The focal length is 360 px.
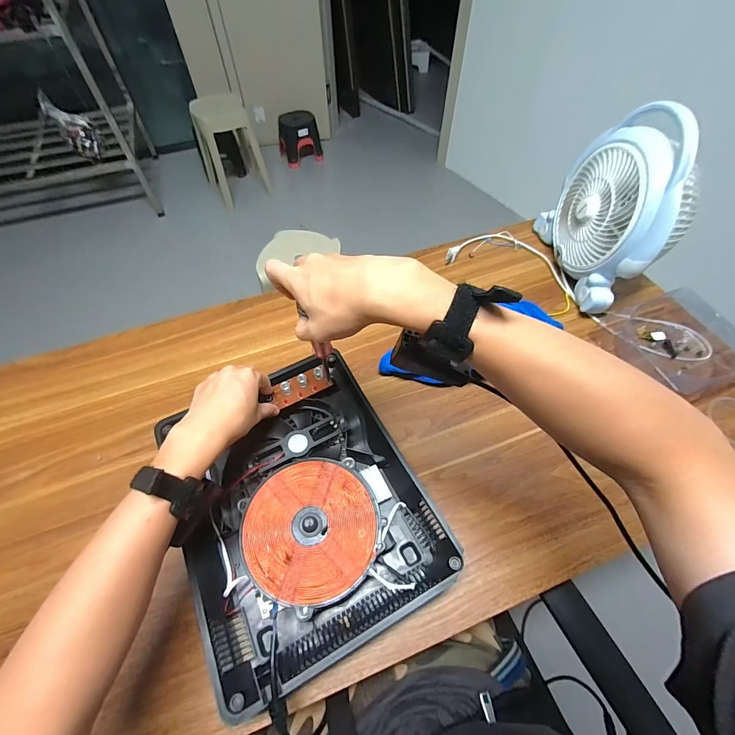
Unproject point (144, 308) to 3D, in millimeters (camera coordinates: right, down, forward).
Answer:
(-1348, -349, 2167)

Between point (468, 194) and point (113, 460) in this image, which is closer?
point (113, 460)

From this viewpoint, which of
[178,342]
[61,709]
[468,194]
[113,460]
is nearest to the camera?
[61,709]

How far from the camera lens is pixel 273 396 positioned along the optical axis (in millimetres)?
497

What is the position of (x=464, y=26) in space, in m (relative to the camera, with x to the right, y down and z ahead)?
(0.496, -1.760, 1.949)

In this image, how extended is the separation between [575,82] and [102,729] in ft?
7.34

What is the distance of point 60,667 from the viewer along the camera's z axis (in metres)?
0.24

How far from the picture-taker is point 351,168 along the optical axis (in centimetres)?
237.9

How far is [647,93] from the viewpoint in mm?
1271

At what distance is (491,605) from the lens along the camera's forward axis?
1.335 feet

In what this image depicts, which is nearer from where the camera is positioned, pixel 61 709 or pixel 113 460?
pixel 61 709

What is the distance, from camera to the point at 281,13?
208.3 cm

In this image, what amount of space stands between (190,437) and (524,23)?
7.367 ft

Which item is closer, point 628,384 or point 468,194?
point 628,384

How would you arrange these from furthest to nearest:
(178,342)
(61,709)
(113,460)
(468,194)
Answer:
(468,194) > (178,342) > (113,460) > (61,709)

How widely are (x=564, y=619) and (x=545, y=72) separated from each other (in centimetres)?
207.2

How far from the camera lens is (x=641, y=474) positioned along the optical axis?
9.74 inches

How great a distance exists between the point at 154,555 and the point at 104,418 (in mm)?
339

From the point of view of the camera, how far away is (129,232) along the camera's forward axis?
203.4cm

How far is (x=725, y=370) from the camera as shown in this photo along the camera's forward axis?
573mm

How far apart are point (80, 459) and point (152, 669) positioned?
0.30 m

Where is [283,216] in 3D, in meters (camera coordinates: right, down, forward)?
(-0.490, -0.865, 2.099)

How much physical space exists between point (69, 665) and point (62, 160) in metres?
2.45
